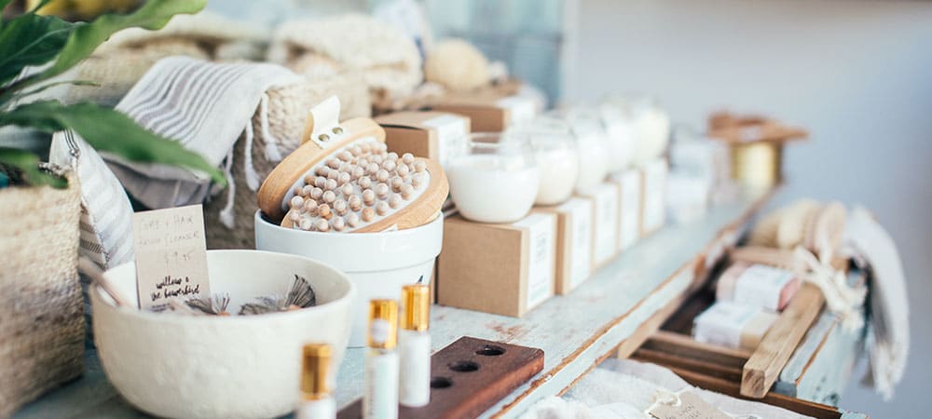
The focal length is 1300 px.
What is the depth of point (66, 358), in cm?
105.0
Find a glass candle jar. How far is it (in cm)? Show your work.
Position in the image: (493, 178)
Edge pixels: (459, 150), (529, 209)
Size in the image = sqrt((529 - 459)^2 + (209 - 150)^2) = 92 px
Physical size ≈ 8.9 cm
Depth = focal length * physical size / size in the image = 1300 * 8.9 / 92 = 125.8 cm
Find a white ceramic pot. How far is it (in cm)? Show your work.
Position in the image: (362, 260)
Edge pixels: (255, 243), (432, 269)
Size in the image = sqrt((432 - 255)^2 + (269 - 243)^2) = 179 px
Physical size ≈ 15.5 cm
Depth = focal length * physical size / size in the image = 1300 * 15.5 / 179 = 112.6 cm
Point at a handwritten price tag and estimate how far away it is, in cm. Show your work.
Position in the image: (170, 255)
Edge pixels: (166, 304), (172, 208)
Size in the image = sqrt((172 - 166)^2 + (304 - 208)^2) = 96 px
Physical size ≈ 7.8 cm
Depth = focal length * physical size / size in the image = 1300 * 7.8 / 96 = 105.6 cm
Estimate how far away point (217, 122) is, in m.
1.25
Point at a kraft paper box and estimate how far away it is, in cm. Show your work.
Position in the image: (498, 264)
Edge pixels: (437, 277), (555, 252)
Size in the image = sqrt((555 - 437)^2 + (277 - 252)^2) = 121 px
Physical size ≈ 11.8 cm
Depth = focal length * physical size / size in the image = 1300 * 11.8 / 121 = 126.8 cm
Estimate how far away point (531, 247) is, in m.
1.26
